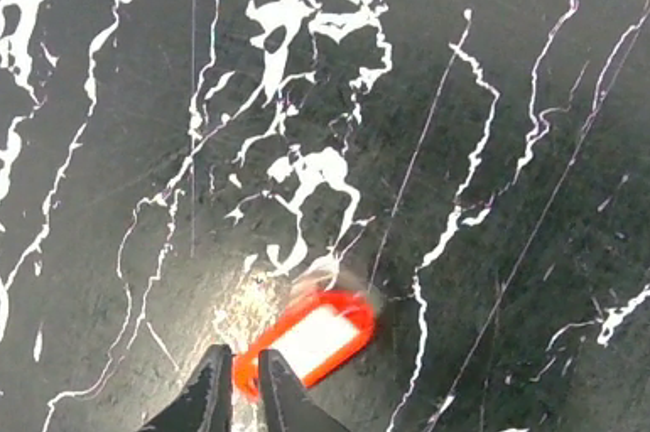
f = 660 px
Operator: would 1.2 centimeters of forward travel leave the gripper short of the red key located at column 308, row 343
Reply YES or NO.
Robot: YES.
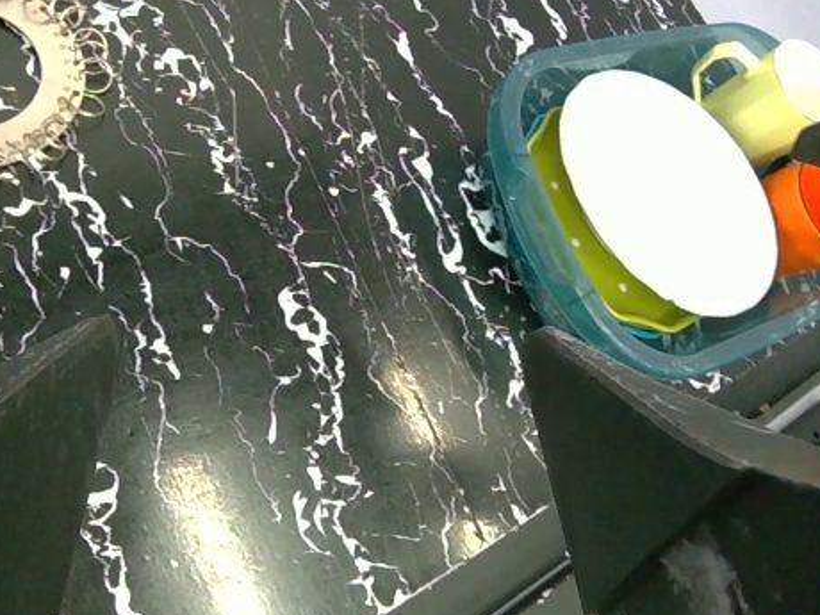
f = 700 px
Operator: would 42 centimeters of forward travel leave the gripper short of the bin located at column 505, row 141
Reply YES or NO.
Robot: NO.
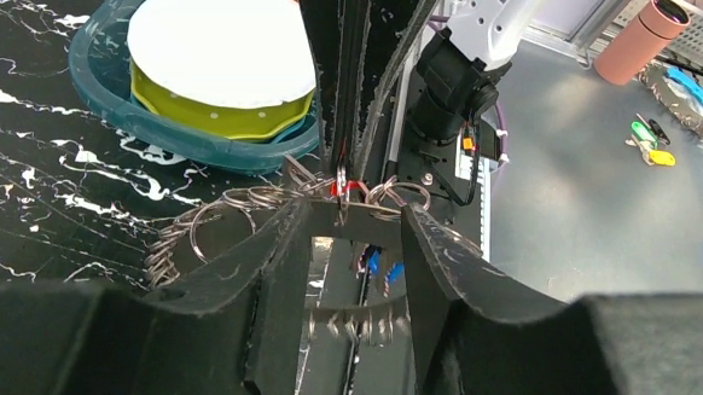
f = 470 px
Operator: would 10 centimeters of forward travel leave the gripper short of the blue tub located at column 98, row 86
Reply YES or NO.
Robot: YES.
